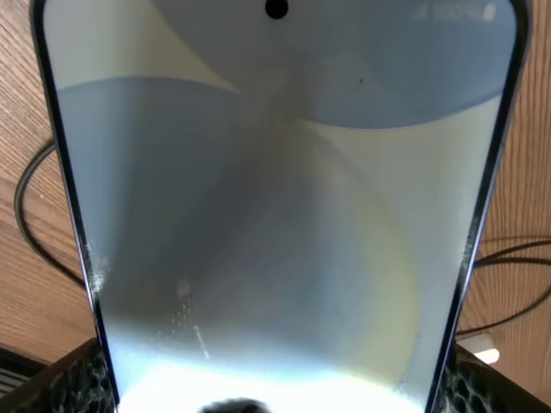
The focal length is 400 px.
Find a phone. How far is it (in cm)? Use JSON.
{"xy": [281, 126], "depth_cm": 6.2}
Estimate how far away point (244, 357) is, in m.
0.08
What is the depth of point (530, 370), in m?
0.69
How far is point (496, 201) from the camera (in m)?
0.33
